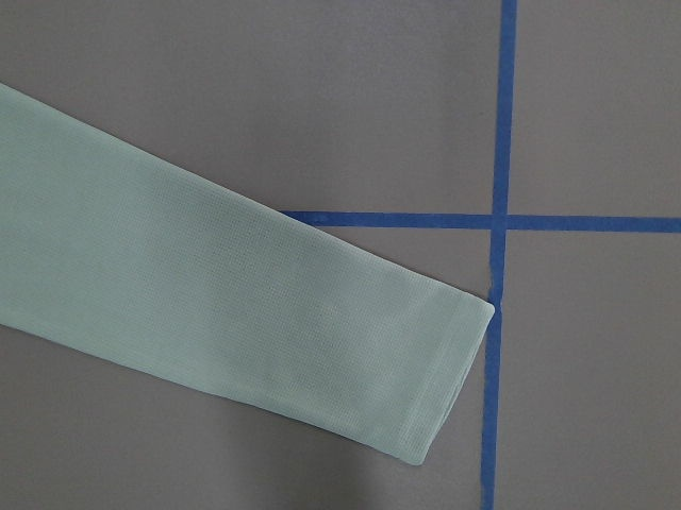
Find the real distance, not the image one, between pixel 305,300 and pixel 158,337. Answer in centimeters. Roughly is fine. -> approx. 11 centimetres
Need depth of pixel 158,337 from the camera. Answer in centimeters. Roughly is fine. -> approx. 35 centimetres
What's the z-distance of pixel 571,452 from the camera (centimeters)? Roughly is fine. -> approx. 34 centimetres
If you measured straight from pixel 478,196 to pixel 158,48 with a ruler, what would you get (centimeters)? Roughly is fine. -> approx. 24 centimetres
